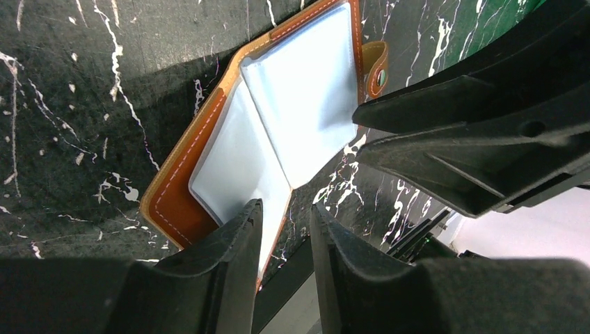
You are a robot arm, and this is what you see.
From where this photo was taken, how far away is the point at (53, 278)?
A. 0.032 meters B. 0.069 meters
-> A
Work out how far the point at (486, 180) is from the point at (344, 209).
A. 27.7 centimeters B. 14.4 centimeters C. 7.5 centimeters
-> B
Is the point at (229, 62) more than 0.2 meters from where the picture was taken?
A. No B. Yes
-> A
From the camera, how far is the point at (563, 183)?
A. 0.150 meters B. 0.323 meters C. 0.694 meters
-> A
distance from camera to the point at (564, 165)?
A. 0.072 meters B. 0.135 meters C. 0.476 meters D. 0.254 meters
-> B
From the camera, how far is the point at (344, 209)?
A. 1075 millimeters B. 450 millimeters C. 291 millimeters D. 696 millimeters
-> C
